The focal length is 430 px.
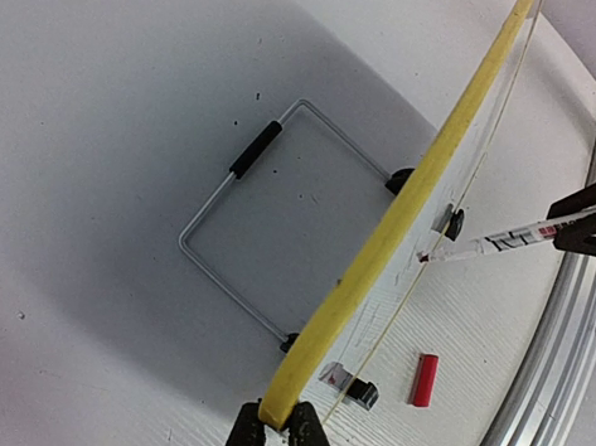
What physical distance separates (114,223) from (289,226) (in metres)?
0.121

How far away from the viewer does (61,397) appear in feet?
0.720

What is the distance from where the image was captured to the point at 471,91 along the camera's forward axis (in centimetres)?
10.5

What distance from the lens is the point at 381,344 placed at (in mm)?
306

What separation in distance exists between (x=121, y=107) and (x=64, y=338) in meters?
0.164

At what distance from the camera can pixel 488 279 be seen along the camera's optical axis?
0.361 metres

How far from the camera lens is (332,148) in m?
0.337

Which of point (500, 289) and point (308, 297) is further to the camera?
point (500, 289)

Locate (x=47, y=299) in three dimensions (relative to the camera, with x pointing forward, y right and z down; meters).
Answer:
(0.232, -0.155, 0.049)

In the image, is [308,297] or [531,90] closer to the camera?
[308,297]

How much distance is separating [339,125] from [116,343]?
23.7 centimetres

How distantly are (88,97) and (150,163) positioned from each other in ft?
0.231

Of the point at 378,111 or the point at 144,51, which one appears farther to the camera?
the point at 378,111

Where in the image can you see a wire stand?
(266,219)

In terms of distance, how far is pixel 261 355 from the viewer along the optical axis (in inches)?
10.78

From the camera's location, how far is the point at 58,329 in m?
0.230

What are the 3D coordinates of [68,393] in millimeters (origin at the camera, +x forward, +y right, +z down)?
(222, -138, 106)

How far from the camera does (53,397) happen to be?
0.714 ft
